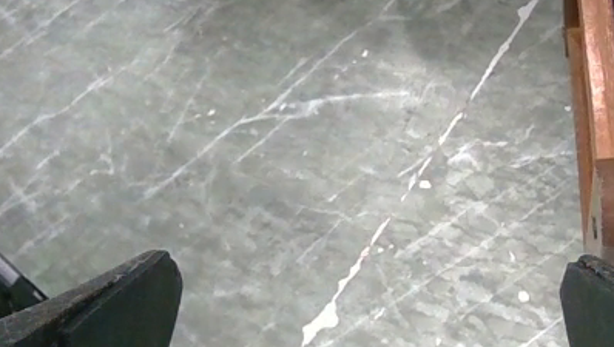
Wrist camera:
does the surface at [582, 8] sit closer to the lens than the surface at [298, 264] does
yes

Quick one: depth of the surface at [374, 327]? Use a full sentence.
Measured from the camera, the surface at [374, 327] is 488 millimetres away.

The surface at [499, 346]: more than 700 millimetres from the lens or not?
no

